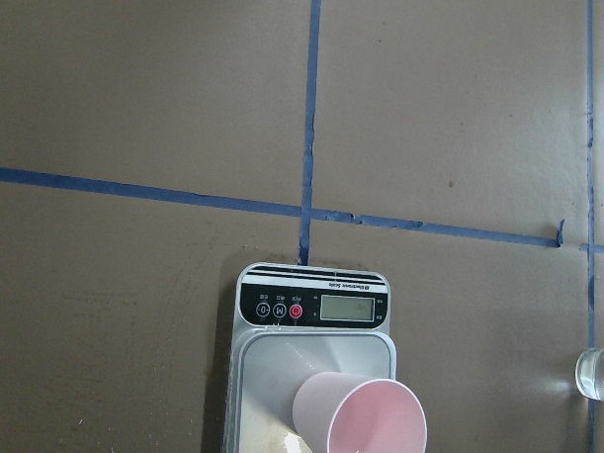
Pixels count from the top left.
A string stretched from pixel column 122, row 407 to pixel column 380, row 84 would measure 37.6 centimeters.
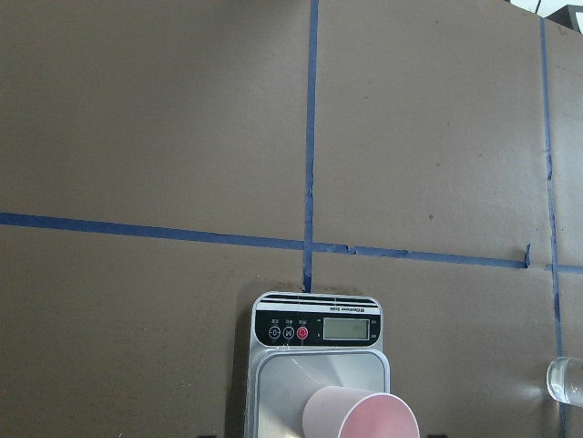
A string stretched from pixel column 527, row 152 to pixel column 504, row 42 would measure 17.0 centimeters.
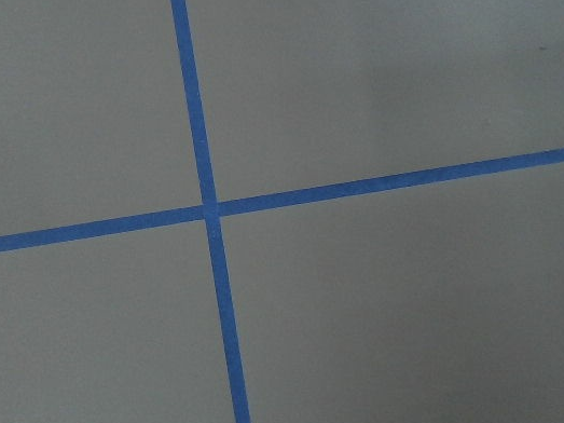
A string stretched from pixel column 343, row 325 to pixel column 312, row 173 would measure 10.9 centimeters.
